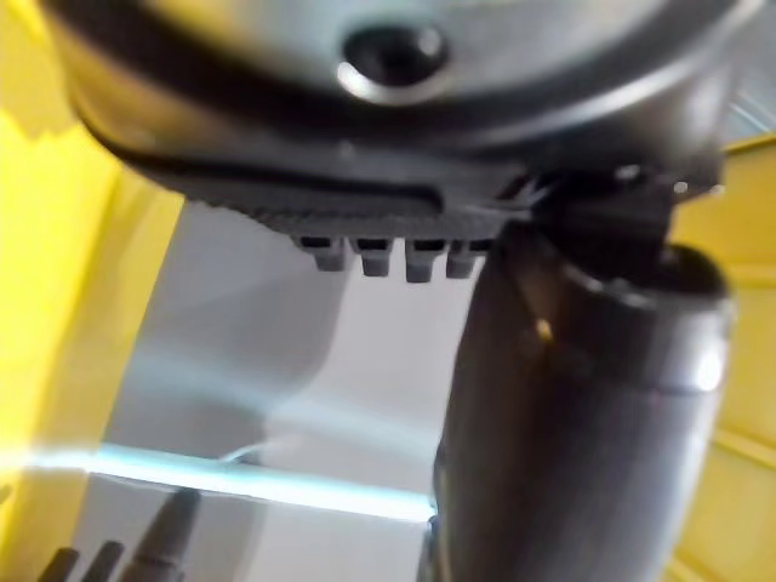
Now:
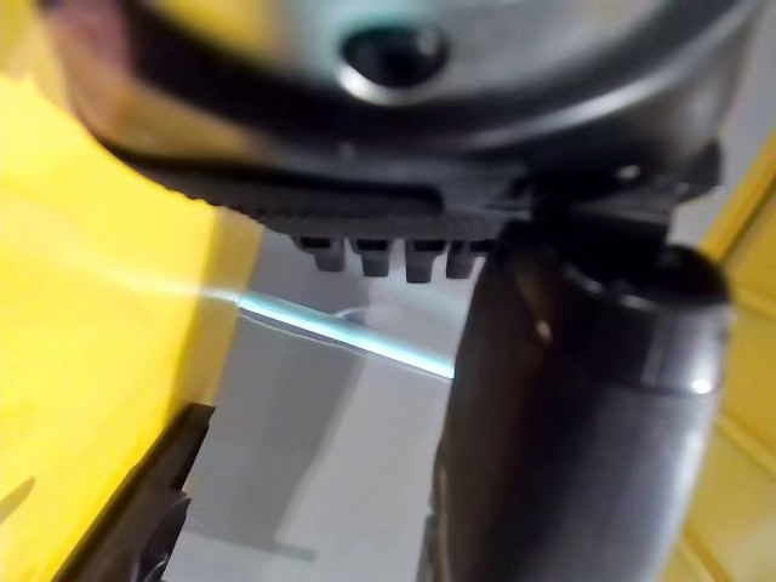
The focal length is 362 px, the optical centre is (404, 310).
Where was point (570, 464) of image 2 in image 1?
on the gripper
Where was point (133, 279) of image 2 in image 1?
out of view
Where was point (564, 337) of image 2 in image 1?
on the gripper
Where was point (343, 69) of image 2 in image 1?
moved
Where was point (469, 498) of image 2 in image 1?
on the gripper
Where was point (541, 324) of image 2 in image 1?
on the gripper
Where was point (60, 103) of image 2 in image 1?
out of view
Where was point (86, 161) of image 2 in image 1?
out of view
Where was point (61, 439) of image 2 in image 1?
out of view
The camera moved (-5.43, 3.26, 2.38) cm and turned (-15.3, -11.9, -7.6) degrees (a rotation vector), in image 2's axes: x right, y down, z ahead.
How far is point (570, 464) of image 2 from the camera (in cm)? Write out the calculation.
Match in image 1: it moves with the camera, so can't triangulate
Depth ≈ 5.2 cm
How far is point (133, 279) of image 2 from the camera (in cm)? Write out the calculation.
Match in image 1: out of view, so can't triangulate
Depth ≈ 23.4 cm
